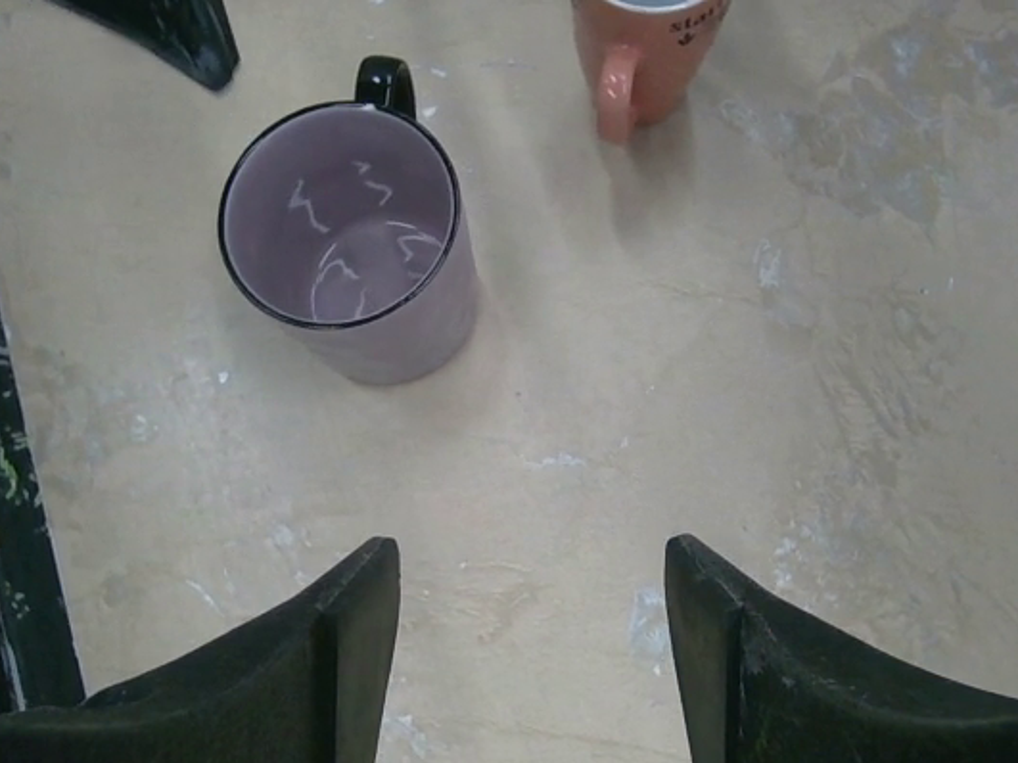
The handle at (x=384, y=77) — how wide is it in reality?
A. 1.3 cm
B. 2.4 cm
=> B. 2.4 cm
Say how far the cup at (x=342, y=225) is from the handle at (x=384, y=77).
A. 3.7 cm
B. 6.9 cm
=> B. 6.9 cm
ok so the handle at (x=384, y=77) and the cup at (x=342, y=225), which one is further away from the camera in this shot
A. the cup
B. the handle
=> A. the cup
